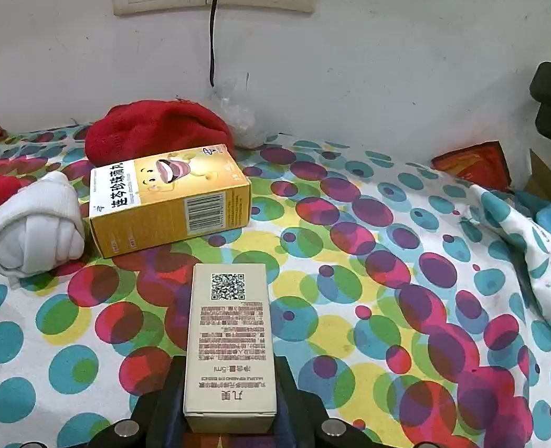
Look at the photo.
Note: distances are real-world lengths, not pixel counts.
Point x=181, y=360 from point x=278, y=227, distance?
10.3 centimeters
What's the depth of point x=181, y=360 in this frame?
10.2 centimeters
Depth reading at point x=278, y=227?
18.8 centimeters
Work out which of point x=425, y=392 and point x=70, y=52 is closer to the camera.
point x=425, y=392
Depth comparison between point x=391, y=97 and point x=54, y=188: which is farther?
point x=391, y=97
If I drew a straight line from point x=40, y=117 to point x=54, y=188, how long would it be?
24.1 centimeters
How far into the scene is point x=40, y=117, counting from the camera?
28.4 centimeters
